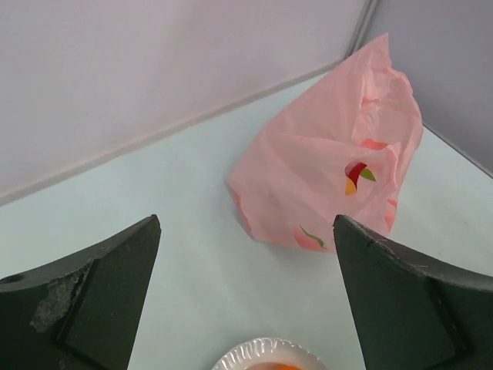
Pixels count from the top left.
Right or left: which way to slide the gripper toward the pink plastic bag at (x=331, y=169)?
Right.
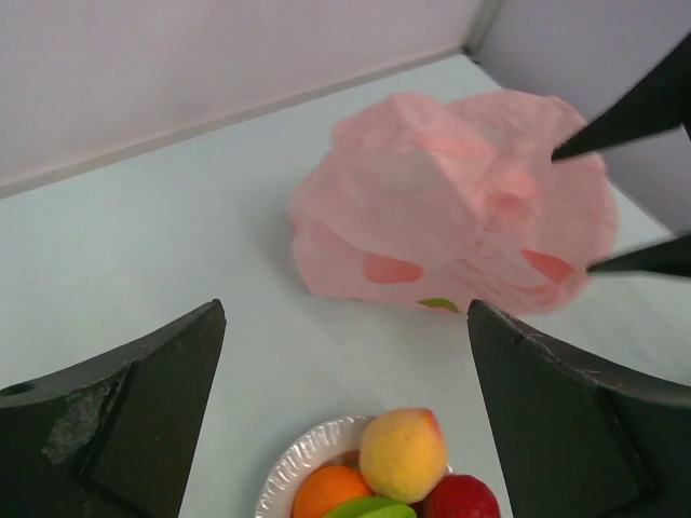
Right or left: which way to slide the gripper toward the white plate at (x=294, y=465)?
Left.
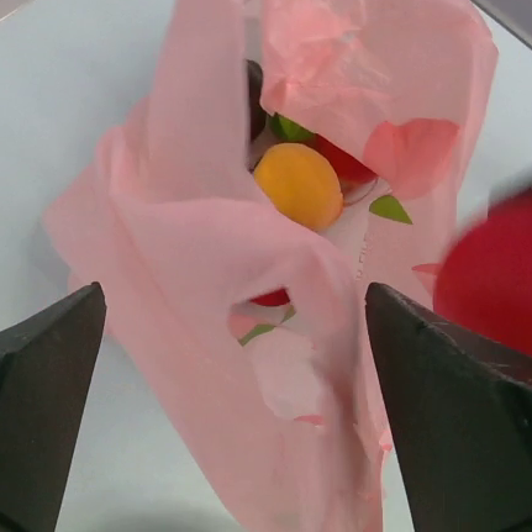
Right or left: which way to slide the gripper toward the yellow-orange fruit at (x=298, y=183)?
Right.
